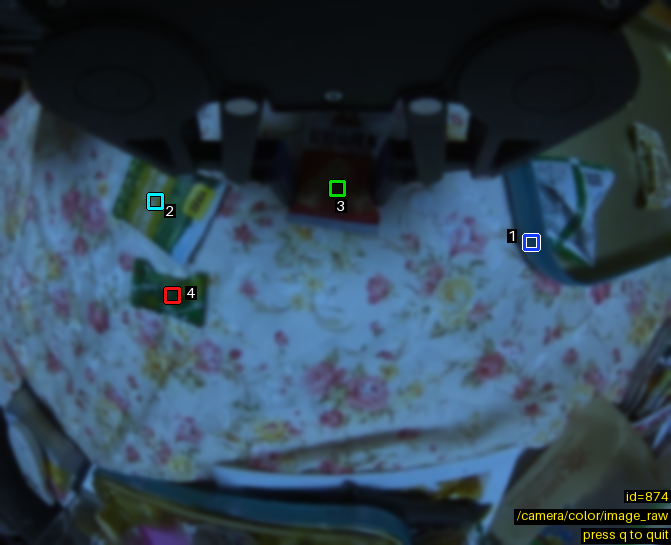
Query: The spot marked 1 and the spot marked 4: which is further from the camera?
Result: The spot marked 4.
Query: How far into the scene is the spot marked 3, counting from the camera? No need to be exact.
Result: About 147 mm from the camera.
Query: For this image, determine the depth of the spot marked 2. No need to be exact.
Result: About 158 mm from the camera.
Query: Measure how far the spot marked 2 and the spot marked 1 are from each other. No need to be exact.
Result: approx 216 mm
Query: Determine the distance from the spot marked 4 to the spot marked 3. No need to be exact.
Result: ~116 mm
